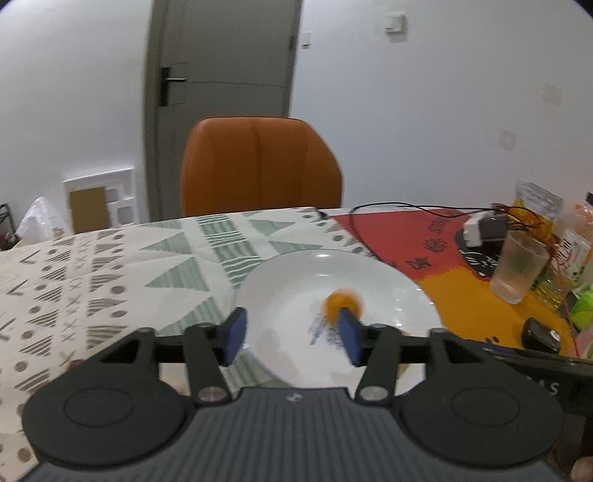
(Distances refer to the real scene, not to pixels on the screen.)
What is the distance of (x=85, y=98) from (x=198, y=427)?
168.9 cm

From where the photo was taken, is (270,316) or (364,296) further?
(364,296)

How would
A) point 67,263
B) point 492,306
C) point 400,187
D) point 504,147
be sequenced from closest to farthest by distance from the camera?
point 67,263
point 492,306
point 504,147
point 400,187

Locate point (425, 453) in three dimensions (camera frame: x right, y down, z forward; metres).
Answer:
(0.026, 0.040, 0.039)

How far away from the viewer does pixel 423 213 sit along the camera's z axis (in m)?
0.639

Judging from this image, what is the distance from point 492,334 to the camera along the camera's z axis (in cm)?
28.4

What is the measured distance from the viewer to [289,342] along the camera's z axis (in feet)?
0.820

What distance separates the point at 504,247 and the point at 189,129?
1557 mm

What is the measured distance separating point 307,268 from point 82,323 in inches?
10.48

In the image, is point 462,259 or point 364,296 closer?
point 364,296

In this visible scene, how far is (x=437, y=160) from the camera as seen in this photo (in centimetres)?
79.2

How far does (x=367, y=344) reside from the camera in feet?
0.325

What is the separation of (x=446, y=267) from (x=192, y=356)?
449 millimetres

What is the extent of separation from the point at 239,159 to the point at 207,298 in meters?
0.499

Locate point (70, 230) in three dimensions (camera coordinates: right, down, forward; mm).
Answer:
(-1289, -108, 1216)

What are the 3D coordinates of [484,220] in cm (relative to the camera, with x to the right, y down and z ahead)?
(39.4, -5.9, 47.3)

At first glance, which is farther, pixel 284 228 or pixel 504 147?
pixel 504 147

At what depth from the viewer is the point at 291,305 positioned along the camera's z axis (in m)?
0.292

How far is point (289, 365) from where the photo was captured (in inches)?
8.78

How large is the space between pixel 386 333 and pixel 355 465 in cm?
6.2

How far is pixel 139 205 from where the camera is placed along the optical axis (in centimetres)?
145.9

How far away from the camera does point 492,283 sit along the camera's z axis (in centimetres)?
37.3

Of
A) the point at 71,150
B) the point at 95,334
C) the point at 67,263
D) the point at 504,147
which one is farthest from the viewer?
the point at 71,150
